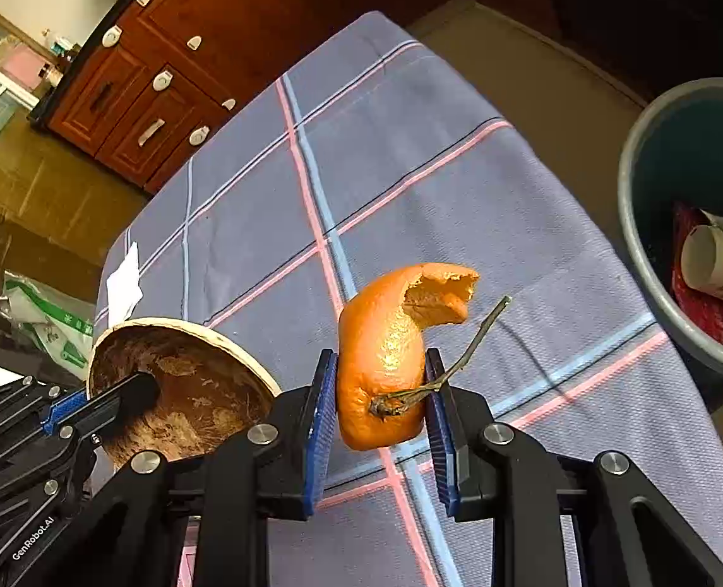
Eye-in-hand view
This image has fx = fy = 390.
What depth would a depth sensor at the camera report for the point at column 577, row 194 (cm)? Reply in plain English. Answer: From the lens, the point at column 577, row 194 is about 63.8 cm away.
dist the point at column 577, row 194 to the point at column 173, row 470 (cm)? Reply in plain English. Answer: The distance from the point at column 577, row 194 to the point at column 173, row 470 is 75.6 cm.
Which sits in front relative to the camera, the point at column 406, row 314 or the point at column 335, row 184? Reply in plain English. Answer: Of the two, the point at column 406, row 314 and the point at column 335, row 184, the one nearest the camera is the point at column 406, row 314.
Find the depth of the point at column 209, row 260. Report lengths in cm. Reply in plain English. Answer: The camera sees the point at column 209, row 260 at a depth of 35.4 cm.
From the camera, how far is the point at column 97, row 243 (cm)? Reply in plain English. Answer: Relative to the camera, the point at column 97, row 243 sits at a depth of 97.4 cm.
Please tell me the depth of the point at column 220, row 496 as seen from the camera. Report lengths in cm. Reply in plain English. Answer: Relative to the camera, the point at column 220, row 496 sits at a depth of 6.2 cm.
